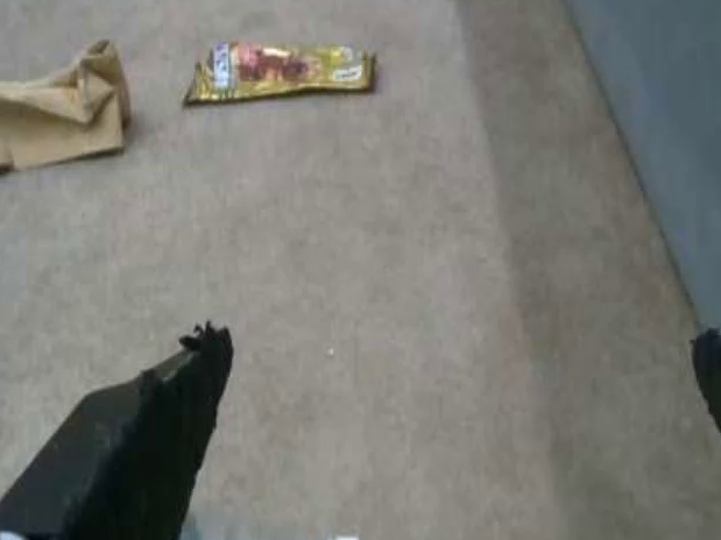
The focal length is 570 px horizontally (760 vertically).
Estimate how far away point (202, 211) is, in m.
0.51
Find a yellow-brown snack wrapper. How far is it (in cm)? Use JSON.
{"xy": [240, 71], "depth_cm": 62.2}
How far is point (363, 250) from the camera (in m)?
0.47
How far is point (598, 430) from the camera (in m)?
0.37
